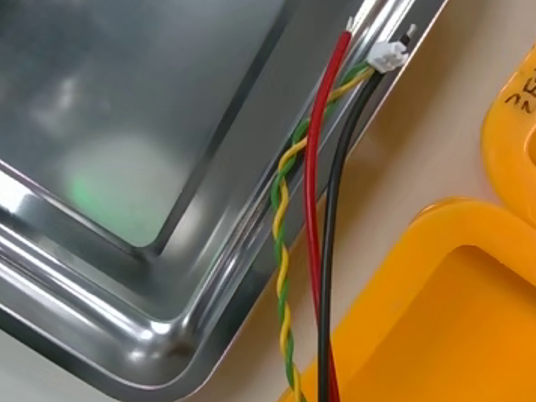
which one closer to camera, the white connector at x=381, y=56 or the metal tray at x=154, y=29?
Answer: The white connector
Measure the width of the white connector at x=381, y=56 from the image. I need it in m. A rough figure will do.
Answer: 0.01 m
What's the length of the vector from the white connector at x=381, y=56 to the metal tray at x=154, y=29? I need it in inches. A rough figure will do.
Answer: 4 in
